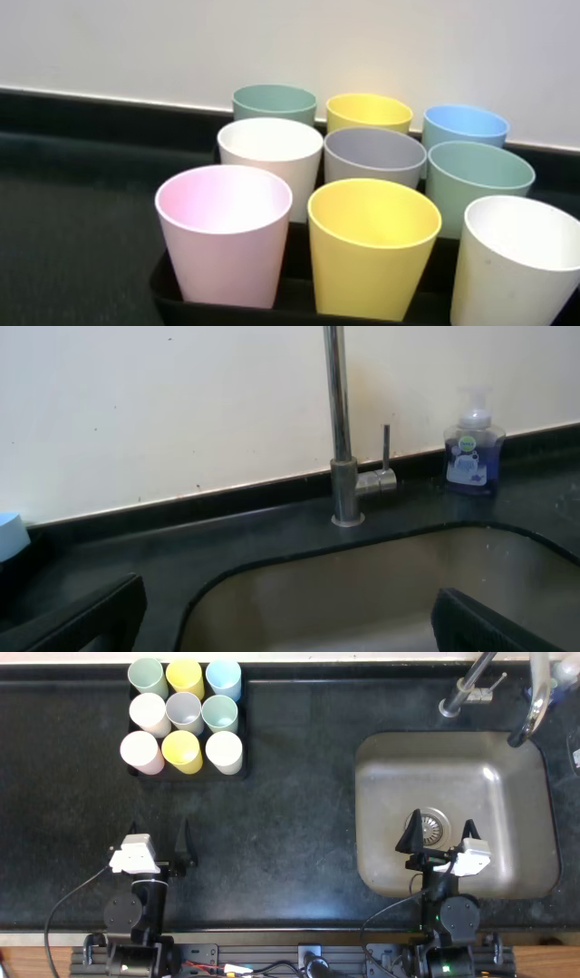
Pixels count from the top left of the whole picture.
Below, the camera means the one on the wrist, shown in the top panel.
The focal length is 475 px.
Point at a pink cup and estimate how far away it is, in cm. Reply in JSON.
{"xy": [224, 234], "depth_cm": 23.8}
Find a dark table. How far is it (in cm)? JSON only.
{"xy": [15, 263], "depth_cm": 33.2}
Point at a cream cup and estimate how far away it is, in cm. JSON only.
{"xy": [520, 263], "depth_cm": 24.0}
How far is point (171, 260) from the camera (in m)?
0.284
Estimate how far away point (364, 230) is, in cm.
30.4
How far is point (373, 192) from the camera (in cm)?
29.6
